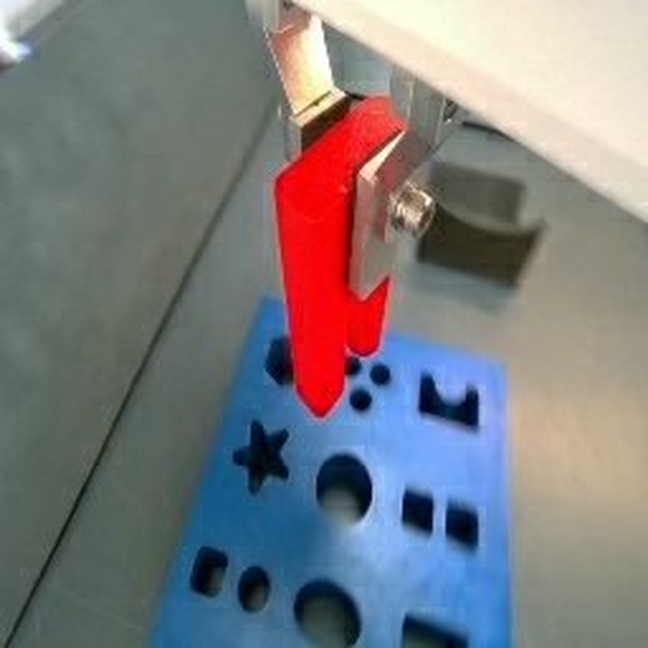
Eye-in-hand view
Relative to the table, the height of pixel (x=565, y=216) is 0 millimetres.
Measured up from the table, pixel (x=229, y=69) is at 66 millimetres.
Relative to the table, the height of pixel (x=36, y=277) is 92 millimetres.
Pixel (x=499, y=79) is 309 millimetres above the table.
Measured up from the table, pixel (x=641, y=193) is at 305 millimetres.
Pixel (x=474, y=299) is 0 millimetres above the table.
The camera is 344 millimetres above the table.
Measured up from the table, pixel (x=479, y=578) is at 50 millimetres.
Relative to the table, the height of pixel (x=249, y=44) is 63 millimetres.
